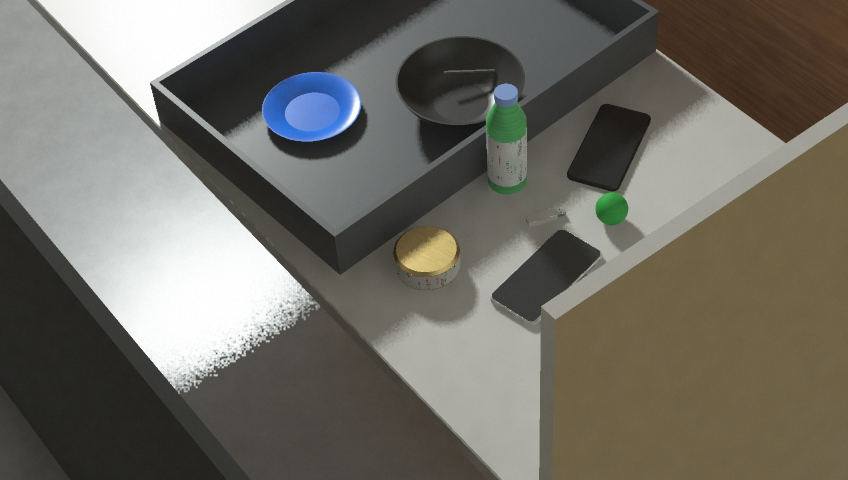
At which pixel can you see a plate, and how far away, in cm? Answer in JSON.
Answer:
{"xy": [311, 106], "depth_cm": 215.3}

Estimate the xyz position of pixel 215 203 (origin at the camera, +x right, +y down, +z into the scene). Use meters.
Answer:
(-0.447, -0.078, 3.260)

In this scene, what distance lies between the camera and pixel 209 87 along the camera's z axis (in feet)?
7.151

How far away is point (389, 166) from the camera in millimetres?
2073

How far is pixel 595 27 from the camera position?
2.238 meters

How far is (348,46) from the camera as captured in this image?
2.238 metres

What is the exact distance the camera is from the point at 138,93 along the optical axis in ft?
7.215

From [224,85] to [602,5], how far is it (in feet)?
1.849

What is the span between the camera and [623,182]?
203.5cm

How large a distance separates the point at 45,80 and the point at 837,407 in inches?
85.51

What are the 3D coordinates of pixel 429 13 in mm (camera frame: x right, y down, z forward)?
(8, -340, 2277)

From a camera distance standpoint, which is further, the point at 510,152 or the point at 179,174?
the point at 179,174

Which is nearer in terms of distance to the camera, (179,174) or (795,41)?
(795,41)

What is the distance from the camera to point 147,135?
11.179 ft

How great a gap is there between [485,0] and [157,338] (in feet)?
3.655

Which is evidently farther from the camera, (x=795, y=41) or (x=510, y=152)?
(x=795, y=41)

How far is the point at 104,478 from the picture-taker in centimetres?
242.1

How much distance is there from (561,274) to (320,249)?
0.311 meters
